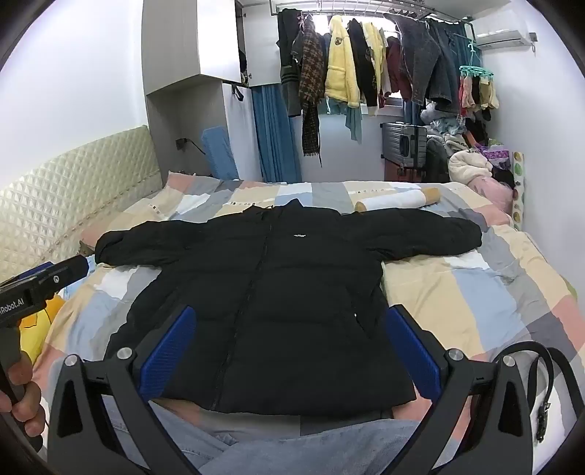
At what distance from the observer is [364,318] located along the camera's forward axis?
37.5 centimetres

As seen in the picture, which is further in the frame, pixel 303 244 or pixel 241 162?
pixel 241 162

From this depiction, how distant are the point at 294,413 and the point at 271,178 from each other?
96.63 inches

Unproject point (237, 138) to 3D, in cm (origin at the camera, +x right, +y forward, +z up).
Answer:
(-44.0, 174.5, 87.1)

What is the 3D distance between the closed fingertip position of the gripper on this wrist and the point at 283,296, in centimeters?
31.9

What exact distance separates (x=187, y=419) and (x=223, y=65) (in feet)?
6.449

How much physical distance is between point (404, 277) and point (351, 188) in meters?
0.652

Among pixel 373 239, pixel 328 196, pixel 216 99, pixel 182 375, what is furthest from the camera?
pixel 216 99

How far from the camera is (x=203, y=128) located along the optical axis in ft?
5.105

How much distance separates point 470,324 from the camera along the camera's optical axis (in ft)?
1.136

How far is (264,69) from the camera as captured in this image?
1.820 metres

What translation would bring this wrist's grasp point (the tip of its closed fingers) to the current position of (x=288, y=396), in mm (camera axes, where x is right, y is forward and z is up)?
(-2, 121, -173)

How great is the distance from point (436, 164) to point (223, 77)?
1967 millimetres

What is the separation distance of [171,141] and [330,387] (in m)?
1.863

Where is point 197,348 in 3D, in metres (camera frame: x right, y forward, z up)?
(-0.158, 0.336, -0.185)

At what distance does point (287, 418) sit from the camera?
0.269 metres

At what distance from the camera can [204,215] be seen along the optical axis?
94.7cm

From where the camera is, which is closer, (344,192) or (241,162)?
(344,192)

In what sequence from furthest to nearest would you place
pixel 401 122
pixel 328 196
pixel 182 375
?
pixel 401 122, pixel 328 196, pixel 182 375

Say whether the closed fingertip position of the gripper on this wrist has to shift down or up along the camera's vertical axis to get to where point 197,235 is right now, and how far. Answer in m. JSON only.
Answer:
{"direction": "up", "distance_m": 0.056}

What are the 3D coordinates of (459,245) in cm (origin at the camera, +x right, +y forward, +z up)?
(50.9, 53.3, -1.4)

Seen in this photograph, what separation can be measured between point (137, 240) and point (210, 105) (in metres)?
1.323

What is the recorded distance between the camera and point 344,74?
1.128 m

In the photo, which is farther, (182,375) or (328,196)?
(328,196)

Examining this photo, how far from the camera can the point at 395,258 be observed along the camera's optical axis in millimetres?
541

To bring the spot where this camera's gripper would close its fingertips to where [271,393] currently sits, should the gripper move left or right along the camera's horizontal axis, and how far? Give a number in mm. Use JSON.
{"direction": "left", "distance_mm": 26}

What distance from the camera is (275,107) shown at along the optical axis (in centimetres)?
208.8
